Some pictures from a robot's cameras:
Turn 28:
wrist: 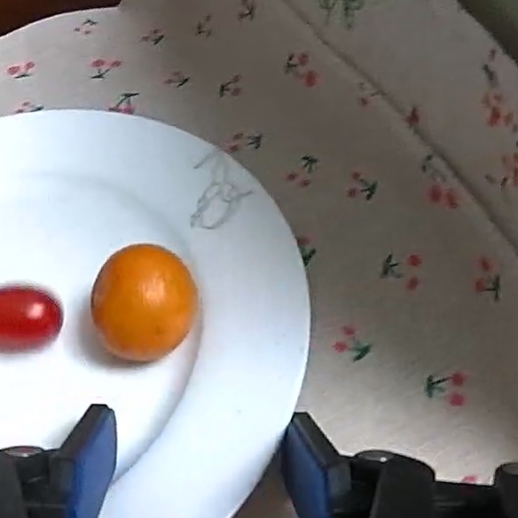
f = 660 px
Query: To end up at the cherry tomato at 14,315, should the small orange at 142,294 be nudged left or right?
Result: Left
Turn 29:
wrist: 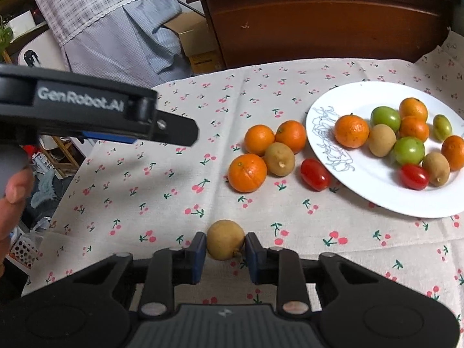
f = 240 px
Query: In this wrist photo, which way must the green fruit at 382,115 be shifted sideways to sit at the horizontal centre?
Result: Left
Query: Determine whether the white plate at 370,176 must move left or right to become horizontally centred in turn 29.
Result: Left
